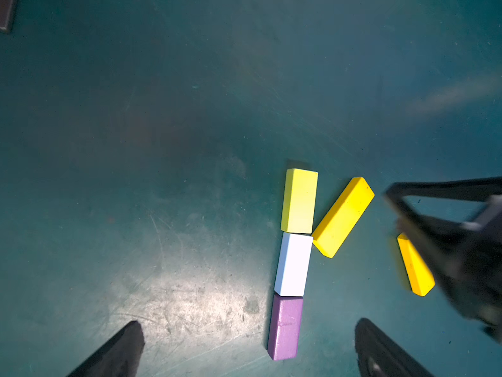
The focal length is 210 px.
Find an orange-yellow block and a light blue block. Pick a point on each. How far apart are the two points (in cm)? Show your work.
Orange-yellow block: at (340, 219), depth ≈ 23.2 cm
Light blue block: at (295, 248), depth ≈ 21.5 cm
Difference across the image ≈ 5.8 cm
Depth difference = 23.2 - 21.5 = 1.7 cm
Straight-line distance = √(difference across the image² + depth difference²) = √(5.8² + 1.7²) = 6.0 cm
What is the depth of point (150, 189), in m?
0.176
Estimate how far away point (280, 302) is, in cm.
21.5
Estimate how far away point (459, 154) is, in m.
0.318
